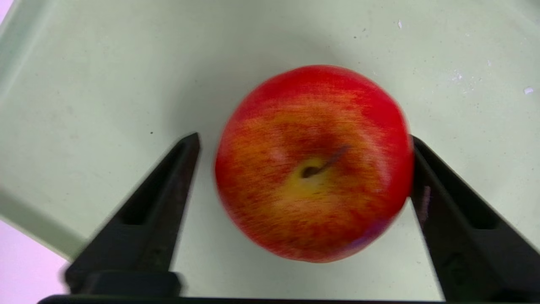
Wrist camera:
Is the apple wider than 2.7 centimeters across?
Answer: yes
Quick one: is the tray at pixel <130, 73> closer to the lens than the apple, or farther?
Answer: farther
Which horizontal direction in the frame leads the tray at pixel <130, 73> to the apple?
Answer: right
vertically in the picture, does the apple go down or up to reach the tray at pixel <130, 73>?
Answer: up
